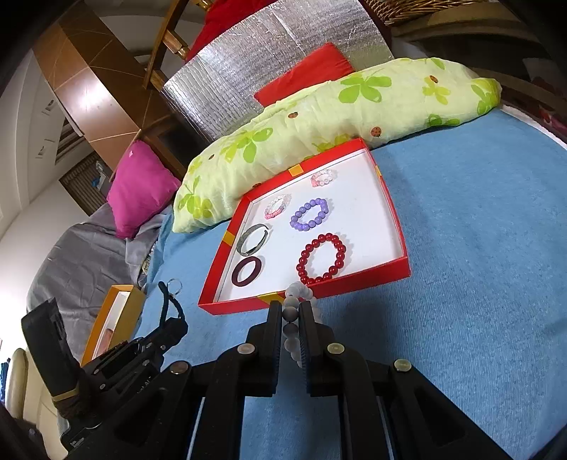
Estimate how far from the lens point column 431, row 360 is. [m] 0.117 meters.
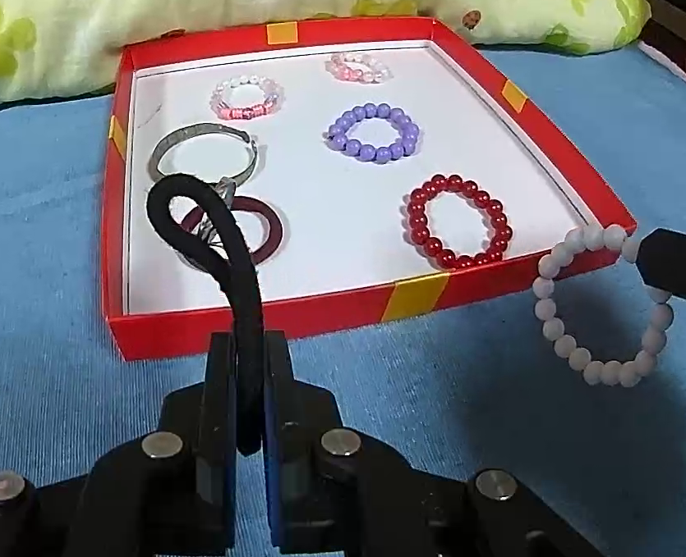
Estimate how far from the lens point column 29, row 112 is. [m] 0.319 meters.
